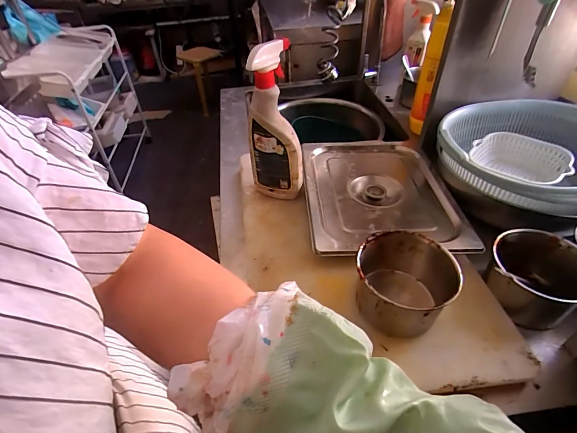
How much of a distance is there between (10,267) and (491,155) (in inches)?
31.08

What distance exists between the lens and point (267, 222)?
0.613 metres

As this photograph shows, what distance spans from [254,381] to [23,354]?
0.341 ft

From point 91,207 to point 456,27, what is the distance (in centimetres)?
66.8

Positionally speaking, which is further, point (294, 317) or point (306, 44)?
point (306, 44)

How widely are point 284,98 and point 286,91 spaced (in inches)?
1.04

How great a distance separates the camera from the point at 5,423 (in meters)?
0.119

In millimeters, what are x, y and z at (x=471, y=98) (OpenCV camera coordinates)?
(390, -253, 724)

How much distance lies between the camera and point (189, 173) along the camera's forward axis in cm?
221.9

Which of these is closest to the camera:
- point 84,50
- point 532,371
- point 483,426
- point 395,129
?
point 483,426

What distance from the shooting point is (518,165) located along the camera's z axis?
2.267 feet

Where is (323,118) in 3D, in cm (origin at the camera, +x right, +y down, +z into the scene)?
(11.3, -32.4, 110.0)

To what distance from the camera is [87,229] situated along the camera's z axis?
0.192 meters

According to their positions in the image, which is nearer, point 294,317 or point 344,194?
point 294,317

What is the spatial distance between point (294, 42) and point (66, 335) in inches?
47.03

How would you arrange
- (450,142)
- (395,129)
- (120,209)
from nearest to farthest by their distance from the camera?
(120,209) < (450,142) < (395,129)

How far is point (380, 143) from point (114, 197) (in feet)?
2.107

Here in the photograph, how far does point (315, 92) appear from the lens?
1152 mm

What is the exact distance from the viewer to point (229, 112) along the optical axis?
3.326 feet

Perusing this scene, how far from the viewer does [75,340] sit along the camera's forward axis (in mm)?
145

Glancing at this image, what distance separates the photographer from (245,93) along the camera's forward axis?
1.096 metres

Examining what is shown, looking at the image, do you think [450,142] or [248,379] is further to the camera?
[450,142]

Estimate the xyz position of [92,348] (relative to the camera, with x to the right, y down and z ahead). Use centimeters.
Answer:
(-9.2, 6.2, 15.5)
